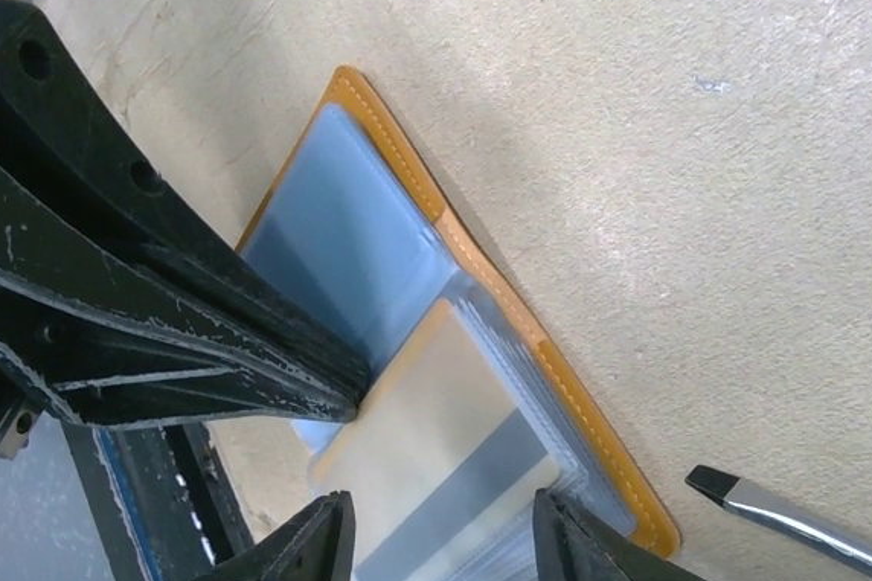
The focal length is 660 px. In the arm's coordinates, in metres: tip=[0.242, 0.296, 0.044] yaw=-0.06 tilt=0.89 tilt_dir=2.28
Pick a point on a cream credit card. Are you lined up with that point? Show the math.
Cream credit card: pixel (442, 455)
Where the gripper would land, going straight down: (496, 458)
Gap right in the image ≈ -0.018 m
Gap up in the image ≈ -0.003 m
Image right, in the arm's axes = (cos(yaw), sin(yaw)) = (cos(-0.06), sin(-0.06)) = (0.998, -0.060)
Image up, in the arm's axes = (-sin(yaw), cos(yaw)) = (0.060, 0.998)
Move = gap right * image right + gap up * image up = -0.018 * (0.998, -0.060) + (-0.003) * (0.060, 0.998) = (-0.018, -0.002) m
Target = tip + move = (0.242, 0.296) + (-0.018, -0.002) = (0.224, 0.294) m
Length of the move = sqrt((-0.018)^2 + (-0.002)^2) = 0.018 m
Lined up (within 0.02 m)? 0.018 < 0.02, so yes
